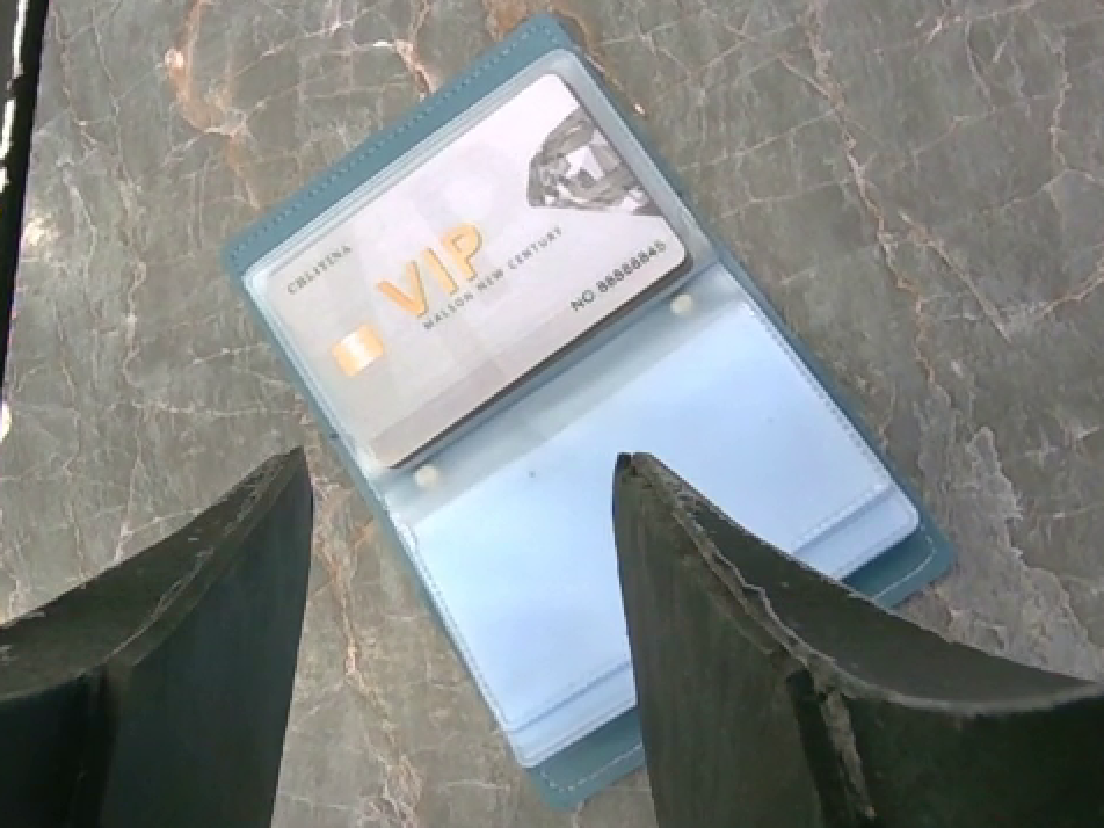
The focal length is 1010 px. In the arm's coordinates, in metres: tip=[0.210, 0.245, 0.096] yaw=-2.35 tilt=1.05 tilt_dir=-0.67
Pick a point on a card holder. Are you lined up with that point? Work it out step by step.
Card holder: at (683, 381)
Where the gripper would land if lowered straight down: (533, 488)
Error right in the picture ≈ 0.034 m
Error up in the picture ≈ 0.022 m
Picture right, in the arm's axes = (cos(yaw), sin(yaw)) = (cos(-2.35), sin(-2.35)) = (-0.703, -0.711)
Picture up, in the arm's axes = (-sin(yaw), cos(yaw)) = (0.711, -0.703)
Move = error right × picture right + error up × picture up = 0.034 × (-0.703, -0.711) + 0.022 × (0.711, -0.703) = (-0.008, -0.040) m
Goal = tip + move = (0.210, 0.245) + (-0.008, -0.040) = (0.202, 0.205) m
Distance to move = √((-0.008)² + (-0.040)²) = 0.041 m
Lined up (within 0.02 m)? 0.041 ≥ 0.02, so no
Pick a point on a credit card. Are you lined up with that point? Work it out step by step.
Credit card: at (458, 281)
Where the gripper would land if lowered straight down: (533, 488)
Error right in the picture ≈ -0.016 m
Error up in the picture ≈ 0.047 m
Picture right, in the arm's axes = (cos(yaw), sin(yaw)) = (cos(-2.35), sin(-2.35)) = (-0.703, -0.711)
Picture up, in the arm's axes = (-sin(yaw), cos(yaw)) = (0.711, -0.703)
Move = error right × picture right + error up × picture up = -0.016 × (-0.703, -0.711) + 0.047 × (0.711, -0.703) = (0.045, -0.022) m
Goal = tip + move = (0.210, 0.245) + (0.045, -0.022) = (0.255, 0.223) m
Distance to move = √(0.045² + (-0.022)²) = 0.050 m
Lined up (within 0.02 m)? 0.050 ≥ 0.02, so no
